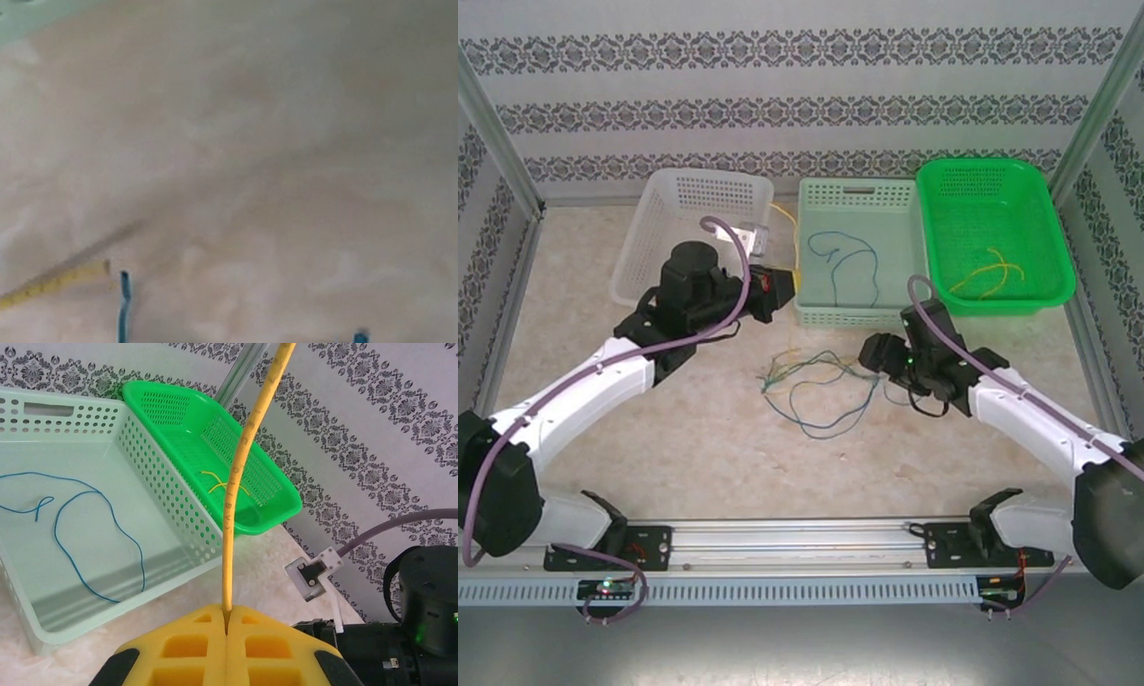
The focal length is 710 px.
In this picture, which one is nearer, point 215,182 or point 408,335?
point 408,335

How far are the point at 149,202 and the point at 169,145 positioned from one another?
17mm

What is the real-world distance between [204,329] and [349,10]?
8.7 centimetres

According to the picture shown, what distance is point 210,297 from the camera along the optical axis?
18.4cm

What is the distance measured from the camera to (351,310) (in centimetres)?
16.9

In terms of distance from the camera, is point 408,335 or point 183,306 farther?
point 183,306

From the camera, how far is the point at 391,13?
17.3cm

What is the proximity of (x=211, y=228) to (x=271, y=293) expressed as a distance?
24 millimetres

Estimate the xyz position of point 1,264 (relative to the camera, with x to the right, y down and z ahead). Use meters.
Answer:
(-0.072, 0.029, 0.215)

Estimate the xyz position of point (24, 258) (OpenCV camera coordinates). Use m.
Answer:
(-0.063, 0.027, 0.211)

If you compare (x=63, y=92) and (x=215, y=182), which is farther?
(x=63, y=92)

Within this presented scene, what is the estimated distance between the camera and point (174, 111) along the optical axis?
194mm

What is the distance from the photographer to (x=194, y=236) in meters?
0.19

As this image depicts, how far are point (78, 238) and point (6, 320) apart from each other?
0.04 metres

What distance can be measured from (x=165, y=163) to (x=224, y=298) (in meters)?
0.04

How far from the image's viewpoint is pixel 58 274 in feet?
0.67

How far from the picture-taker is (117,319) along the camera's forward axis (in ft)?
0.64

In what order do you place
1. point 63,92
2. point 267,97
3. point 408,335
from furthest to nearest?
1. point 63,92
2. point 267,97
3. point 408,335

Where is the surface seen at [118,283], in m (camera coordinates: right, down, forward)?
(-0.031, 0.032, 0.196)

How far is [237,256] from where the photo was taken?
0.18 meters

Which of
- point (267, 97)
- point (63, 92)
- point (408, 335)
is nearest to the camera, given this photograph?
point (408, 335)

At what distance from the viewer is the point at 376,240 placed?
0.17 metres

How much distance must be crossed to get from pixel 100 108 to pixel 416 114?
8.7cm
